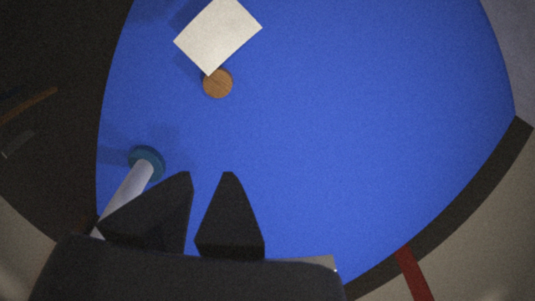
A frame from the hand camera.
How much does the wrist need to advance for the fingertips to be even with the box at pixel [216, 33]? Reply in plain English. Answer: Around 19.2 centimeters forward.
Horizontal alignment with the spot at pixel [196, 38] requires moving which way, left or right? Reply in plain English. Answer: Left.
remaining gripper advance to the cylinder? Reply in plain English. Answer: Approx. 25.5 centimeters.
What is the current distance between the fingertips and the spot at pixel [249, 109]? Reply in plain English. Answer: Close to 28.9 centimeters.
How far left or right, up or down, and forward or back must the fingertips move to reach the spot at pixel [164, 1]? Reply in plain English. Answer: 13.5 centimeters to the left, 13.7 centimeters up and 27.6 centimeters forward, relative to the hand.
